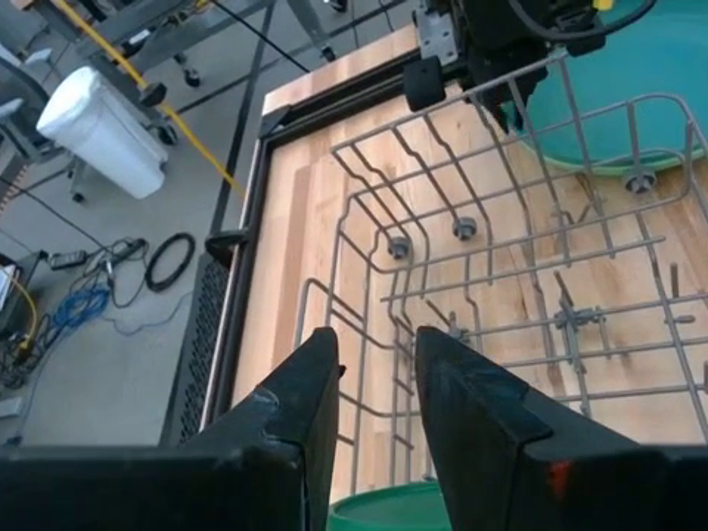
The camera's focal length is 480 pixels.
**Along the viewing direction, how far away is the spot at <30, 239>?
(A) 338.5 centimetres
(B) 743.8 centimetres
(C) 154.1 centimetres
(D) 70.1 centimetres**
(A) 338.5 centimetres

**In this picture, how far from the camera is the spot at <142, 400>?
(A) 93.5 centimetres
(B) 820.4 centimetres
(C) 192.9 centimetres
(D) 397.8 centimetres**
(C) 192.9 centimetres

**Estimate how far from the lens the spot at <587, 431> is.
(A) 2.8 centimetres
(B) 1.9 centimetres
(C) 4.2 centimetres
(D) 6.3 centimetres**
(D) 6.3 centimetres

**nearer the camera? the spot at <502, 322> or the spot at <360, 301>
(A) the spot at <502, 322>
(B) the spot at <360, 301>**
(A) the spot at <502, 322>

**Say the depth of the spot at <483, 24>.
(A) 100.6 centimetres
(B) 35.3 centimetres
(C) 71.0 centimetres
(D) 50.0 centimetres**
(B) 35.3 centimetres

